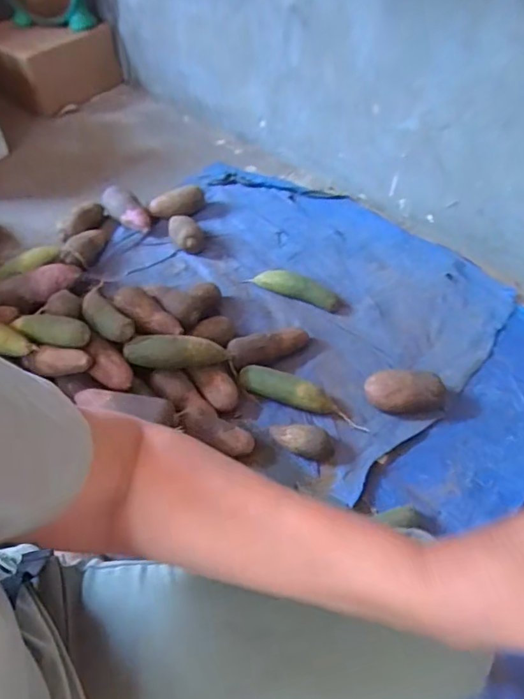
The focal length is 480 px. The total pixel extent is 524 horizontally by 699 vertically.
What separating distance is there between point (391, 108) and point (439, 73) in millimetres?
123

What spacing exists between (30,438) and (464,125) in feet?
3.571

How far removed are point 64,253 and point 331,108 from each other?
73.2cm

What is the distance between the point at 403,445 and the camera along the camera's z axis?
0.889m

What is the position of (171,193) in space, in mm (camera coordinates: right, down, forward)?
(-225, -390, 1207)

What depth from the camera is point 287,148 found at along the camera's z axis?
133.1 centimetres

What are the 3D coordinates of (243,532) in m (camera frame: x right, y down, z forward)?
(-0.010, 0.102, 0.270)

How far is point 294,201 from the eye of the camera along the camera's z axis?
129.1cm

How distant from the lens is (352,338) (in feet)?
3.391

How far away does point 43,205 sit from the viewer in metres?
1.145

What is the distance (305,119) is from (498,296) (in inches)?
26.23

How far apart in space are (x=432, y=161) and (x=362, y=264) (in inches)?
11.10

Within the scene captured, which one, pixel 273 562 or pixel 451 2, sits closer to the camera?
pixel 273 562

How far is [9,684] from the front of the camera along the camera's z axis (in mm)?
213

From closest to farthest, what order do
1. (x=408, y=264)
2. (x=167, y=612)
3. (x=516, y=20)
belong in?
(x=167, y=612), (x=516, y=20), (x=408, y=264)

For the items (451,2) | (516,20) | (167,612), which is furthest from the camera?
(451,2)

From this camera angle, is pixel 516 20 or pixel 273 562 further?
pixel 516 20

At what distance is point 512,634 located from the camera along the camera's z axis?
22.1 cm

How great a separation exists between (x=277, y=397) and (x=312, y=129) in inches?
29.87

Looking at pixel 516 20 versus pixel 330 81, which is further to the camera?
pixel 330 81

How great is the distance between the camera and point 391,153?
45.80 inches

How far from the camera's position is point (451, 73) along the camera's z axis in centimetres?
100.1

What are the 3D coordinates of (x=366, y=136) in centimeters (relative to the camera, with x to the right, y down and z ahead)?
(25.9, -52.7, 118.5)
